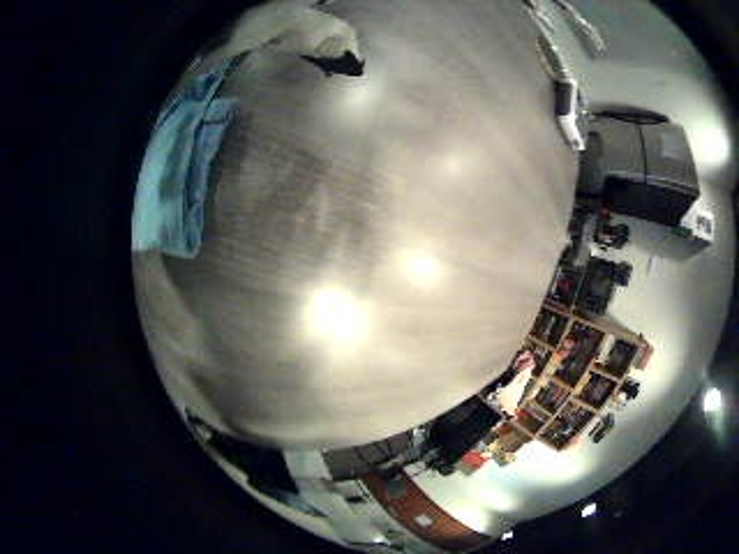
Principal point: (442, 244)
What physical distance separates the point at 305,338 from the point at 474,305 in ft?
0.671

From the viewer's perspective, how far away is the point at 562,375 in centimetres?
131.5

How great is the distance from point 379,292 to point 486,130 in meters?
0.209

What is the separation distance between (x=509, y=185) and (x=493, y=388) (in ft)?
4.755

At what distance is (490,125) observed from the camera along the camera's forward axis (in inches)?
7.16

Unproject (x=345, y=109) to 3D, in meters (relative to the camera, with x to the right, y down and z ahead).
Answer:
(-0.071, -0.097, 0.094)

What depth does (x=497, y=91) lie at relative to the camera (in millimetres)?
177

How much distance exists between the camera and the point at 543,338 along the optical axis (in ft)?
5.037

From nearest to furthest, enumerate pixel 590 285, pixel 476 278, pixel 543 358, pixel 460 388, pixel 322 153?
pixel 322 153 → pixel 476 278 → pixel 460 388 → pixel 590 285 → pixel 543 358

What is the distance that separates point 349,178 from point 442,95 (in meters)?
0.120

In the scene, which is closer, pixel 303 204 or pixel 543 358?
pixel 303 204

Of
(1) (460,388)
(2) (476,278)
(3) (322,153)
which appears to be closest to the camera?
(3) (322,153)

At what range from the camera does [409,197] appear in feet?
0.470

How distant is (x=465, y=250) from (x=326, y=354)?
0.586ft

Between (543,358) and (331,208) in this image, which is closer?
(331,208)

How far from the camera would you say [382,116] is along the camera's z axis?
4.39 inches

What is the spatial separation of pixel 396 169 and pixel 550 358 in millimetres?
2106

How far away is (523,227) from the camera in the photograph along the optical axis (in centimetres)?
27.6

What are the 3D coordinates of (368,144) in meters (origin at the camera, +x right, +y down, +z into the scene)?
(-0.056, -0.074, 0.112)

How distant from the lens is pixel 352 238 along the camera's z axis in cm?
12.1

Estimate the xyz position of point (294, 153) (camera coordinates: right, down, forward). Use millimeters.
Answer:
(-98, -60, 82)

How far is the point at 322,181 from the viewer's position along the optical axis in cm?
9.9
